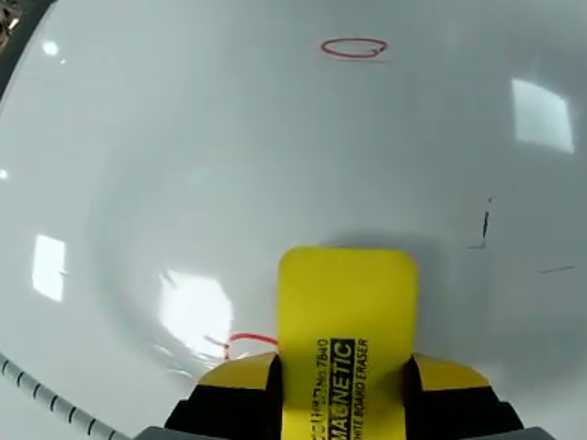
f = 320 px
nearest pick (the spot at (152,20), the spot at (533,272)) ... The spot at (533,272)
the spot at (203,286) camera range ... 144mm
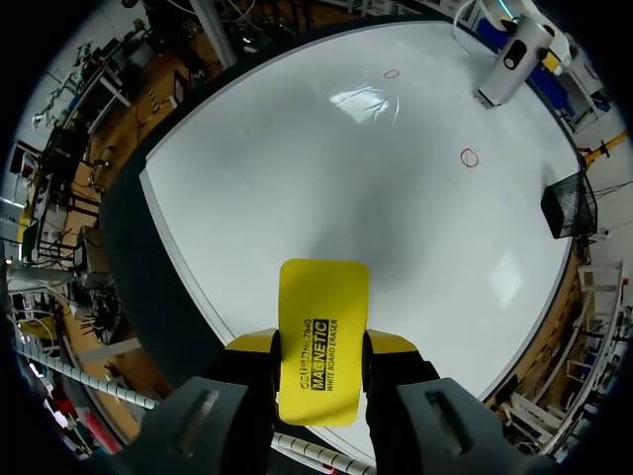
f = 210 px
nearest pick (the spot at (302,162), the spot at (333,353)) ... The spot at (333,353)
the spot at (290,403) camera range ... 89mm
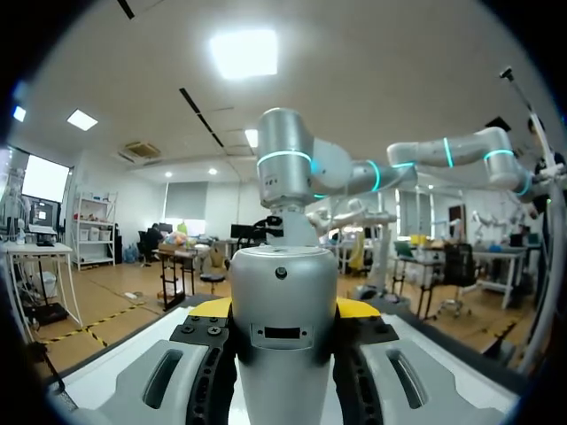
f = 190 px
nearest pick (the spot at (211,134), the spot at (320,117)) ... The spot at (320,117)
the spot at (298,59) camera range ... 1361mm
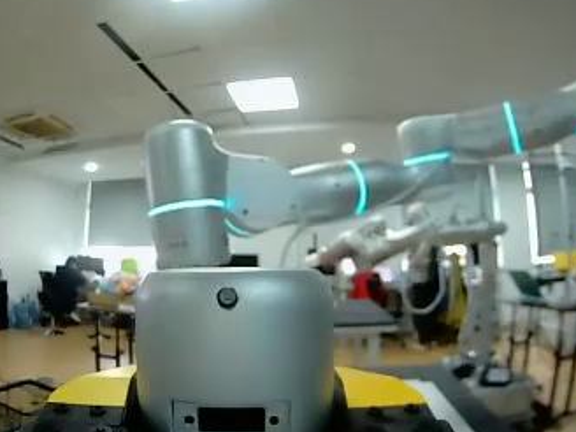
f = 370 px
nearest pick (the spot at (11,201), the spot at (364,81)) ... The spot at (364,81)
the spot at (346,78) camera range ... 3197mm
